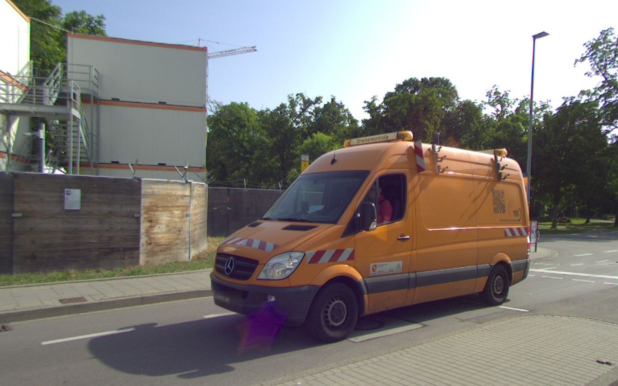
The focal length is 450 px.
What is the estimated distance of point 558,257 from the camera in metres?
16.1

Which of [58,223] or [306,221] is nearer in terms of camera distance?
[306,221]

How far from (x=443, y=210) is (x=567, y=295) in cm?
363

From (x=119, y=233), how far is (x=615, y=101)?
155 ft

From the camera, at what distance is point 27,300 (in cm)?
702

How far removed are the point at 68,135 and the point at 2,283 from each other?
14.2 m

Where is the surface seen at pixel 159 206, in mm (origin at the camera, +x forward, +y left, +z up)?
(11241, 3691, -321)

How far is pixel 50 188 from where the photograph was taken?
9.70 metres

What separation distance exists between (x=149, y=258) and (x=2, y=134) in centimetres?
1013

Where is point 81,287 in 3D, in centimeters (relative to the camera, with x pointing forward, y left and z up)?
(810, 405, -162)

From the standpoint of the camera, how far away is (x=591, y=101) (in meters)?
44.5

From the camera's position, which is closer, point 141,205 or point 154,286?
point 154,286

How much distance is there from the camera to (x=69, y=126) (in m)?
18.2

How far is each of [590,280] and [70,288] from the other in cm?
1083

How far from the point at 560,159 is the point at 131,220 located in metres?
38.7

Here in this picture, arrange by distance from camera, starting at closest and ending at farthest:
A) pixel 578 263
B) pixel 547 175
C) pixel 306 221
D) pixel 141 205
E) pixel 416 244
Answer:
pixel 306 221, pixel 416 244, pixel 141 205, pixel 578 263, pixel 547 175

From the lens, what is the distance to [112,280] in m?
8.69

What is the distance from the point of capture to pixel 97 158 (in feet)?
68.4

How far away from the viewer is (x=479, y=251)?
7.12 m

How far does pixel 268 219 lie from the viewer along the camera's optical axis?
256 inches

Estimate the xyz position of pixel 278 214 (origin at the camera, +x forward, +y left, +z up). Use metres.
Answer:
(6.82, 0.45, -0.32)

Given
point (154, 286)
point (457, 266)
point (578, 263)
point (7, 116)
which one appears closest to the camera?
point (457, 266)
